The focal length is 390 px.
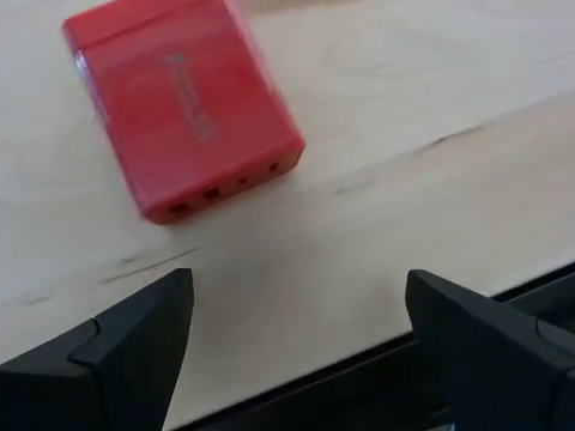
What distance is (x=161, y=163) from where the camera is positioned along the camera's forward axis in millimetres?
93

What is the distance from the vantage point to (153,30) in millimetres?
98

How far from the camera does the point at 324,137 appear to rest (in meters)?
0.128

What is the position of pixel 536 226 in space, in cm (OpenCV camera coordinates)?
(8.2, 0.4, 13.2)

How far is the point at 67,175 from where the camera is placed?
11.7cm

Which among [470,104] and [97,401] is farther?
[470,104]

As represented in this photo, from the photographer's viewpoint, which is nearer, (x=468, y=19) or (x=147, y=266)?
(x=147, y=266)

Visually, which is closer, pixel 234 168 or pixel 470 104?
pixel 234 168

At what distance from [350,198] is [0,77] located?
119 mm

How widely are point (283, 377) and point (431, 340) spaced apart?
48 mm

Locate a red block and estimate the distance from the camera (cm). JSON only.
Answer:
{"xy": [181, 108], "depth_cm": 9.6}

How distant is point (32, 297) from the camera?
112 millimetres

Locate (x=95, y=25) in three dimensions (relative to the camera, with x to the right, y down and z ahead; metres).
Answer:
(-0.049, -0.049, 0.096)

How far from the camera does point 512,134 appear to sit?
136mm

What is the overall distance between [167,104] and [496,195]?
10.8cm

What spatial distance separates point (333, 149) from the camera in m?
0.128

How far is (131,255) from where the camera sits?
0.383 feet

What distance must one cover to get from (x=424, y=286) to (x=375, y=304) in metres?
0.031
